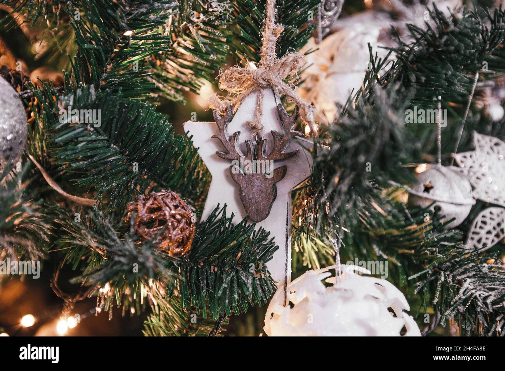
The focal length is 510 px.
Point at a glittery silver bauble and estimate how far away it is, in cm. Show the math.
Pixel: (442, 192)
Edge pixels: (416, 175), (469, 210)
Apparent size = √((469 - 416)² + (210 - 175)²) = 64 px
Actual size ≈ 3.5 cm
Distance = focal length × actual size / apparent size = 510 × 3.5 / 64 = 27.9 cm
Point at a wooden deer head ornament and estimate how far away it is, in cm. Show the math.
Pixel: (256, 162)
Edge pixels: (258, 221), (277, 106)
Apparent size = √((277 - 258)² + (221 - 106)²) = 117 px
Actual size ≈ 6.5 cm
Distance = focal length × actual size / apparent size = 510 × 6.5 / 117 = 28.3 cm
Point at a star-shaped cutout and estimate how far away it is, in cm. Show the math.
Pixel: (230, 188)
Edge pixels: (235, 112), (288, 279)
Apparent size = √((288 - 235)² + (279 - 112)²) = 175 px
Actual size ≈ 9.9 cm
Distance = focal length × actual size / apparent size = 510 × 9.9 / 175 = 28.9 cm
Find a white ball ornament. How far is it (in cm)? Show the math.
Pixel: (339, 305)
Edge pixels: (268, 307), (409, 307)
Apparent size = 409 - 268 = 141 px
Actual size ≈ 6.8 cm
Distance = focal length × actual size / apparent size = 510 × 6.8 / 141 = 24.6 cm
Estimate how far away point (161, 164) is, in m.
0.276
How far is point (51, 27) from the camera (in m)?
0.330
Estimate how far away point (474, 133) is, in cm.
29.9
